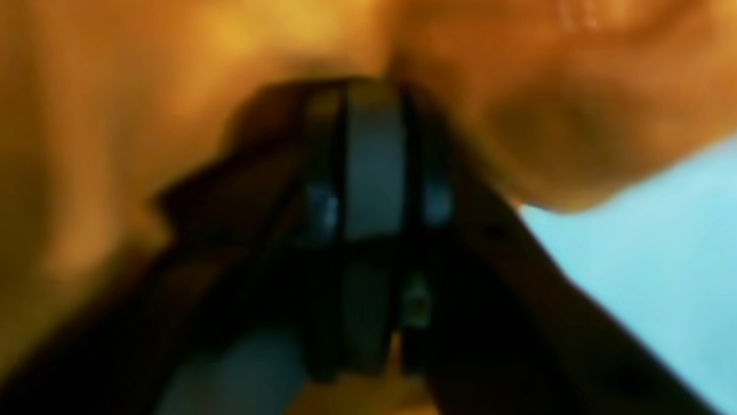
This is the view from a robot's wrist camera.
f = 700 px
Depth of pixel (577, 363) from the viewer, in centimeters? 6.8 centimeters
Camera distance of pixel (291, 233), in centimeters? 9.2 centimeters
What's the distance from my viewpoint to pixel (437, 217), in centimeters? 9.3 centimeters
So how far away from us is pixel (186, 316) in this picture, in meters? 0.073 meters
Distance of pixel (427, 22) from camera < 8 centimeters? no
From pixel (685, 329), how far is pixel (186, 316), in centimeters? 21.7 centimeters
